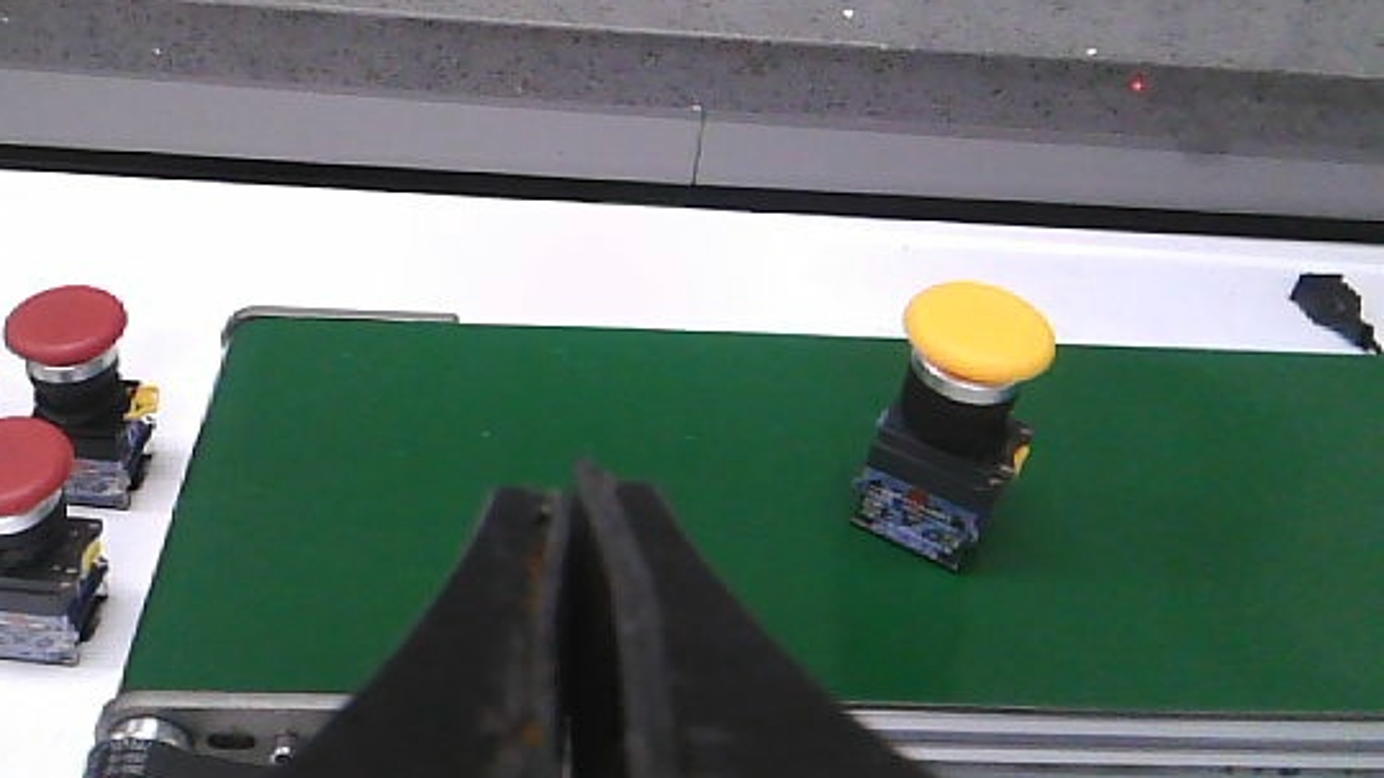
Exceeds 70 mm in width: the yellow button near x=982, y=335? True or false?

false

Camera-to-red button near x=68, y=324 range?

414 mm

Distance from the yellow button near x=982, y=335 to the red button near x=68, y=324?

284 mm

